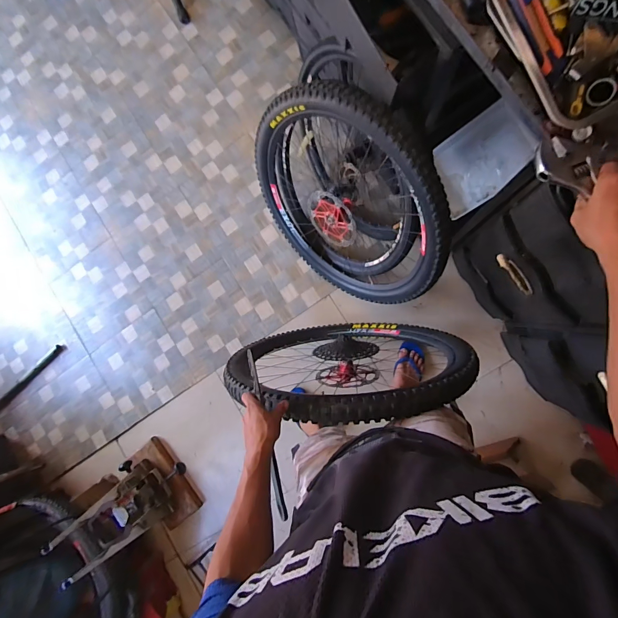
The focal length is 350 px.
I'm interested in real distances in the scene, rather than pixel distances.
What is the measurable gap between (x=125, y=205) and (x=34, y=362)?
0.893 meters

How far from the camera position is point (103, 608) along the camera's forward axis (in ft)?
3.993

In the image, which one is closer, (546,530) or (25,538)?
(546,530)

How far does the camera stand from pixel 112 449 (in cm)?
159.9

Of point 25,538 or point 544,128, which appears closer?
point 544,128

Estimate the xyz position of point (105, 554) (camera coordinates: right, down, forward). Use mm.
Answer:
(-677, 817, 1162)

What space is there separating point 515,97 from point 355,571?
67.3 centimetres

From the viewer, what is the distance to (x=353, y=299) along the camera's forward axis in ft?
4.690

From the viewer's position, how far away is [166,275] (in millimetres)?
1573

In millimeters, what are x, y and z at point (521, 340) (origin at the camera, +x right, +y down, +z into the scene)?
(689, 103, 1135)

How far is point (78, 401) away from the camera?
5.406 feet

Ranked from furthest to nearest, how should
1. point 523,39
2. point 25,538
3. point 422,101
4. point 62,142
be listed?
point 62,142 > point 25,538 > point 422,101 > point 523,39

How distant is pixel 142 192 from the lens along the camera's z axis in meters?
1.600

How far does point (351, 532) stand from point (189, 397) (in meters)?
1.401

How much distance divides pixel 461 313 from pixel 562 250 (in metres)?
0.730

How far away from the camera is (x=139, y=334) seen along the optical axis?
62.28 inches

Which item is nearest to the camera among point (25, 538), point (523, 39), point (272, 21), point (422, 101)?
point (523, 39)

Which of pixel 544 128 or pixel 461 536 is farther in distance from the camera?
pixel 544 128

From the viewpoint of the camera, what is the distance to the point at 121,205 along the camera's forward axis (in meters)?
1.608

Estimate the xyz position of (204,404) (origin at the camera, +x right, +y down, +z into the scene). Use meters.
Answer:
(-0.459, 0.420, 1.541)

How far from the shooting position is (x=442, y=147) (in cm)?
122.4

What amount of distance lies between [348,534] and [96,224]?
1786 millimetres

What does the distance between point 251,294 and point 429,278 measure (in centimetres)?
78.0
